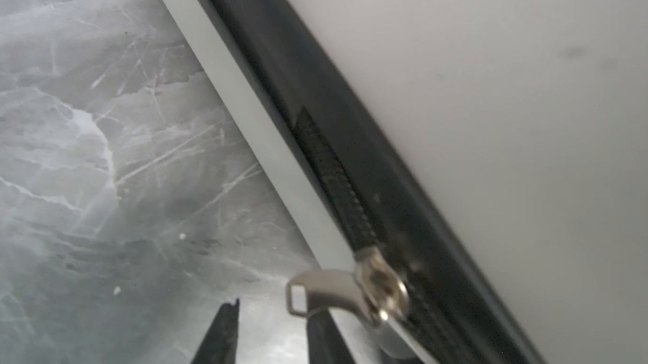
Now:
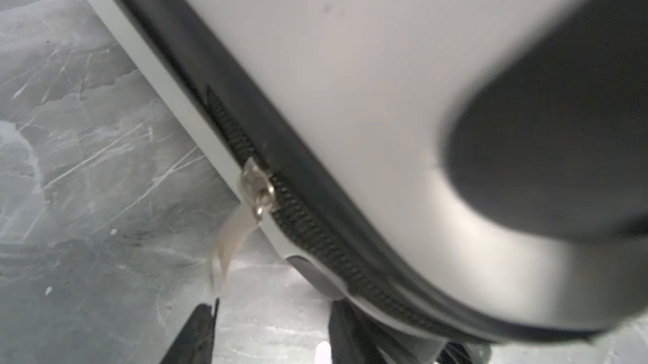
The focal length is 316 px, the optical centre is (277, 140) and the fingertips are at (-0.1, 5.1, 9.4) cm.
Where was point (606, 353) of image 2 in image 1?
out of view
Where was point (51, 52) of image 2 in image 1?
[129, 44]
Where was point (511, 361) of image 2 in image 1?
out of view
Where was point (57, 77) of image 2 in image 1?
[133, 69]
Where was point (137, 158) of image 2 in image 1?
[208, 161]
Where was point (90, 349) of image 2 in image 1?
[155, 358]
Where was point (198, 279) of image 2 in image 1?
[264, 297]
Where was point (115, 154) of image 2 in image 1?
[186, 154]
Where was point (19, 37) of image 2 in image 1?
[99, 26]
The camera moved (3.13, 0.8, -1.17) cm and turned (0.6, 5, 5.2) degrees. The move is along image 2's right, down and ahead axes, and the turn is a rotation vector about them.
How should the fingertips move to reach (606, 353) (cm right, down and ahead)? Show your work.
In image 1: out of view, so can't triangulate
Depth by eye ≈ 20.9 cm
Right of the camera ≈ 22.0 cm
Down from the camera ≈ 13.3 cm
Offset = (right, down, depth) - fingertips = (22.0, 13.3, 20.9) - (-0.1, 5.1, 9.4) = (22.1, 8.2, 11.5) cm
Between the fingers? no
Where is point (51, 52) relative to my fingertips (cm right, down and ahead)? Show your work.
In image 1: (129, 44)
Lens distortion: small
Without the rotation = (129, 44) rotated by (-0.6, -5, -5.2) degrees = (86, 59)
Disparity in x = 86 - 51 = 35 px
Pixels from centre = 86 - 277 = -191 px
Depth = (focal length · move right - pixels from centre · move ahead) / disparity = (316 · 3.13 - (-191) · (-1.17)) / 35 = (989.08 - 223.47) / 35 = 765.61 / 35 = 21.9 cm
Right of the camera ≈ -15.7 cm
Down from the camera ≈ -5.7 cm
Offset = (right, down, depth) - fingertips = (-15.7, -5.7, 21.9) - (-0.1, 5.1, 9.4) = (-15.6, -10.8, 12.5) cm
Between the fingers? no
